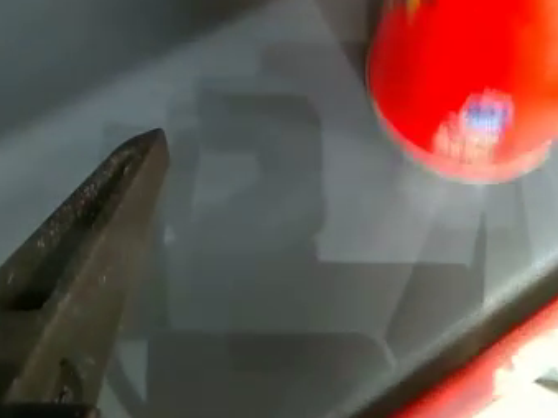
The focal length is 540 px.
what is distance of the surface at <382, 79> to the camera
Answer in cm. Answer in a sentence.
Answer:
The surface at <382, 79> lies at roughly 15.9cm from the camera.
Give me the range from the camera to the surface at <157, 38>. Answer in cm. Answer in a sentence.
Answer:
The camera sees the surface at <157, 38> at a depth of 17.9cm.
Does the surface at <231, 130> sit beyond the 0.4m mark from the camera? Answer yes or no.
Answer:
no
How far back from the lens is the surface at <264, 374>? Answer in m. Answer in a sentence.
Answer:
From the lens, the surface at <264, 374> is about 0.155m away.
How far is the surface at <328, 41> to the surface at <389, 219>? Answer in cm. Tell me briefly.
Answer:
Straight-line distance, the surface at <328, 41> to the surface at <389, 219>: 6.3cm.
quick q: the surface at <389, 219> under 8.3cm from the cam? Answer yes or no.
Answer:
no
